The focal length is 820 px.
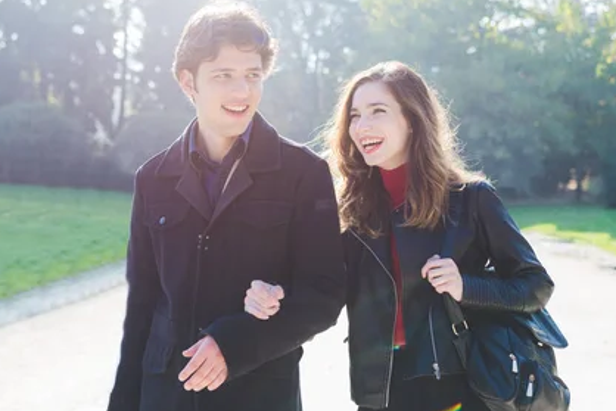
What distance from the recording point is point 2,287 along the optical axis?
10614 millimetres

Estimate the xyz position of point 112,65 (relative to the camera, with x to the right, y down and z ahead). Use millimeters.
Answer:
(-8195, -5880, 34621)

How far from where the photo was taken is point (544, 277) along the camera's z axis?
8.40 ft

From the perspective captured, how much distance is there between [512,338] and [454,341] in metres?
0.18

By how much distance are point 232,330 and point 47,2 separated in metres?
34.2

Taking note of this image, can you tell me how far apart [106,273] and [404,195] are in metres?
10.5

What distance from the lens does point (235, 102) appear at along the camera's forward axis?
2.27 metres

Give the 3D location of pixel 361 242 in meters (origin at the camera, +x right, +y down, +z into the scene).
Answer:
(0.17, 0.12, 2.63)

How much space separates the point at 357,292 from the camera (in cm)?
259

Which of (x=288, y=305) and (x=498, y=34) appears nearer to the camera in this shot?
(x=288, y=305)

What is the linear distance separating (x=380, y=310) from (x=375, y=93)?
0.70 m

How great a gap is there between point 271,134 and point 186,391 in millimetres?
745

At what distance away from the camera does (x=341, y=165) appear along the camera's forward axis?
2858 mm

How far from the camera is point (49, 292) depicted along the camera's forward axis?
10.7m

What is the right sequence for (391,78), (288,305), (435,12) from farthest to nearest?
1. (435,12)
2. (391,78)
3. (288,305)

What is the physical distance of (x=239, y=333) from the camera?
2098 millimetres

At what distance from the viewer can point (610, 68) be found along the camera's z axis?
110ft

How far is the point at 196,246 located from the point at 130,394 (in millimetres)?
511

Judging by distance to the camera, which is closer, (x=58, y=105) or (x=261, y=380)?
(x=261, y=380)

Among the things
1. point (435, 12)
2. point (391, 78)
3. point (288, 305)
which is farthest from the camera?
point (435, 12)

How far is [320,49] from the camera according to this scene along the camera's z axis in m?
40.8

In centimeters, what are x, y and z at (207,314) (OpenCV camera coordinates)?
(-27, 30, 224)

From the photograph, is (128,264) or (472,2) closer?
(128,264)
